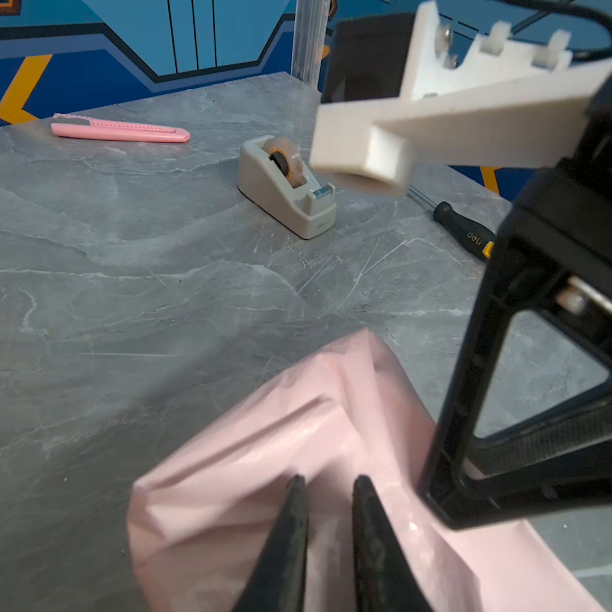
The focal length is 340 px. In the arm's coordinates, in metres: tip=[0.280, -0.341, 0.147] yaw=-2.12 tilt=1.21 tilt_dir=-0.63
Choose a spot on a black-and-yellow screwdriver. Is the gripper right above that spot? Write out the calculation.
Black-and-yellow screwdriver: pixel (471, 234)
Where the gripper would land: (327, 500)
Offset right in the image ≈ 0.194 m
Offset up in the image ≈ 0.296 m
Image right, in the arm's axes = (cos(yaw), sin(yaw)) = (cos(-2.12), sin(-2.12)) = (-0.522, -0.853)
Image up, in the arm's axes = (-sin(yaw), cos(yaw)) = (0.853, -0.522)
Move = offset right * image right + offset up * image up = 0.194 * (-0.522, -0.853) + 0.296 * (0.853, -0.522) = (0.151, -0.320) m
Target = tip + move = (0.280, -0.341) + (0.151, -0.320) = (0.431, -0.661) m
Length of the move = sqrt(0.151^2 + (-0.320)^2) = 0.354 m
Lined up (within 0.02 m)? 0.354 >= 0.02, so no
